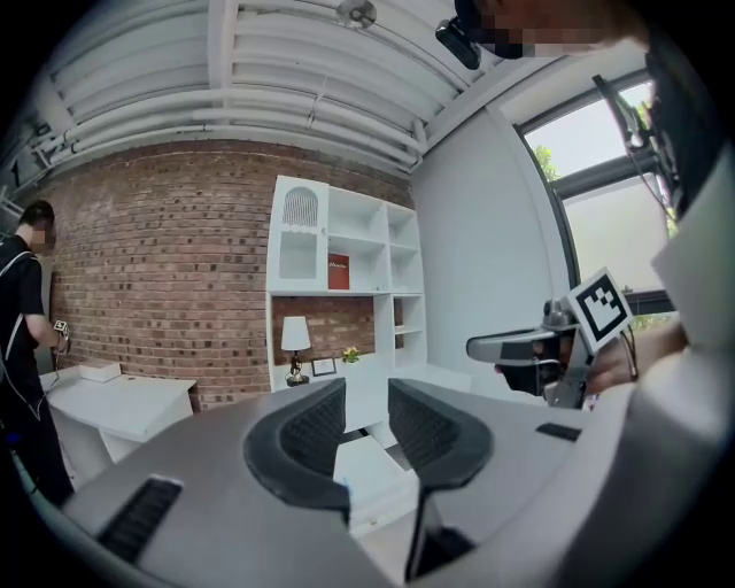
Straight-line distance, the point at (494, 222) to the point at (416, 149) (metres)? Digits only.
0.98

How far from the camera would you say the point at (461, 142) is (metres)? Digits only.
1.18

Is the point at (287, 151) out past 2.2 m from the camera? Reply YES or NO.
NO.

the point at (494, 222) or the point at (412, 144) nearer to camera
point at (494, 222)

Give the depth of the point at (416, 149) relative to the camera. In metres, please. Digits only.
1.31

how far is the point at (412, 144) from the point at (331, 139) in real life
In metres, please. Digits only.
0.72

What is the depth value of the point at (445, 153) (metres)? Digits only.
1.35

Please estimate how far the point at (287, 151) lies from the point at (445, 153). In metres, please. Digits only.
1.48

